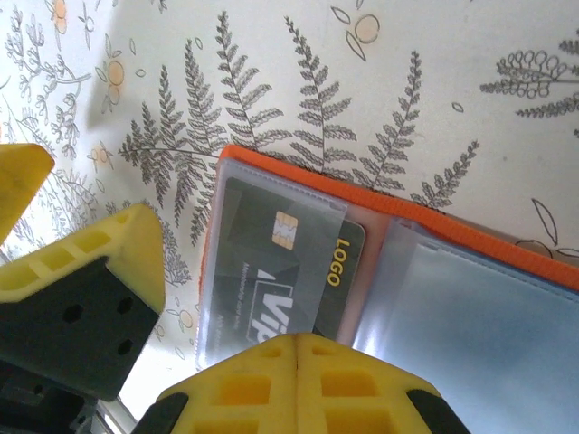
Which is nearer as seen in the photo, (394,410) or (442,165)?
(394,410)

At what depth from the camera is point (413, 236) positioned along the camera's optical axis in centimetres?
9.7

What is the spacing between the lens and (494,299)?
8.9cm

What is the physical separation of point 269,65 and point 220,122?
3.0 centimetres

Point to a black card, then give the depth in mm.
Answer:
(289, 271), 124 mm

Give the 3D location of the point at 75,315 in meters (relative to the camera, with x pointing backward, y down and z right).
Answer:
(-0.104, 0.029, -0.065)

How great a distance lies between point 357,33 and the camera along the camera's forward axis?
100 millimetres

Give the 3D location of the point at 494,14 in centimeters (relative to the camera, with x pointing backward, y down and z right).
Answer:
(-8.1, -4.7, 4.7)

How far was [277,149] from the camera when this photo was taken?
0.123 metres

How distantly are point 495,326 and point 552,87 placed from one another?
59 mm

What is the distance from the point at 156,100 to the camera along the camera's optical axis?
15.3cm

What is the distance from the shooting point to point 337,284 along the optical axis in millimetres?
113

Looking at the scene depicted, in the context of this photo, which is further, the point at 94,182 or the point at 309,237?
the point at 94,182

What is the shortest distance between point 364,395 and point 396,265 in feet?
0.133

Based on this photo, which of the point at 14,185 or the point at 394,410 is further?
the point at 14,185

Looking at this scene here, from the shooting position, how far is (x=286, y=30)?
11.2 cm

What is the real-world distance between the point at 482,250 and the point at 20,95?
27.9 centimetres

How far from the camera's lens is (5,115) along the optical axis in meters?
0.247
